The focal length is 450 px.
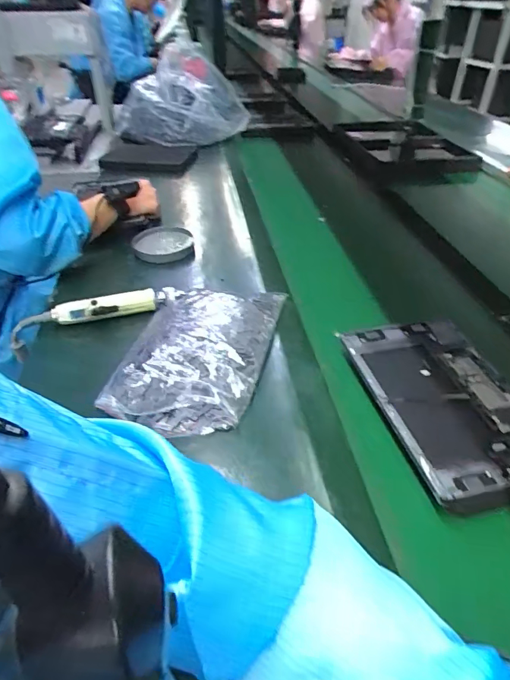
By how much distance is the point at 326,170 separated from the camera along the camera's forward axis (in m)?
1.384

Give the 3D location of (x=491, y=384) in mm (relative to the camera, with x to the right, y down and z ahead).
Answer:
(286, 54, 539)

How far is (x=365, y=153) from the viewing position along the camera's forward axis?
1.326m

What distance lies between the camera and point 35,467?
0.686 ft

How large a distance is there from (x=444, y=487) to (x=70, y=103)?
4.639ft

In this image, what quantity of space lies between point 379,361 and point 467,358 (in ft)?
0.363

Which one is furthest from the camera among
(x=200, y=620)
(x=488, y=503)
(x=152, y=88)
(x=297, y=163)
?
(x=297, y=163)

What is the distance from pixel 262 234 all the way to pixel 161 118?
48.2 cm

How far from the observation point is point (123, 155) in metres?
1.235

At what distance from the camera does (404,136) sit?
4.730 ft

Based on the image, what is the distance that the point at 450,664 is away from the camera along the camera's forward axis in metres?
0.221

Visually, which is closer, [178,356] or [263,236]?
[178,356]

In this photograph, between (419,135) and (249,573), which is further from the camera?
(419,135)

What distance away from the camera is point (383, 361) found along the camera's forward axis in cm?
58.0

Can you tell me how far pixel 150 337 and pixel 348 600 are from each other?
42.9 cm

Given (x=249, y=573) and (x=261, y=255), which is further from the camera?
(x=261, y=255)

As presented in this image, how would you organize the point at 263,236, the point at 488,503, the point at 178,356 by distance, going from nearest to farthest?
the point at 488,503, the point at 178,356, the point at 263,236

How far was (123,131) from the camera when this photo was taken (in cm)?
127.8

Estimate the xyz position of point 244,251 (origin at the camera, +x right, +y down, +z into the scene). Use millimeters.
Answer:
(-21, -166, 842)

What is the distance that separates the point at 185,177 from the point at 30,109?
613 mm

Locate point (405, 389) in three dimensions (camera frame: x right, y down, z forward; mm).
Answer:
(180, 59, 534)

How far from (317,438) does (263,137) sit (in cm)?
117.4

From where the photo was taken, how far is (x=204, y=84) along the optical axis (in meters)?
1.251
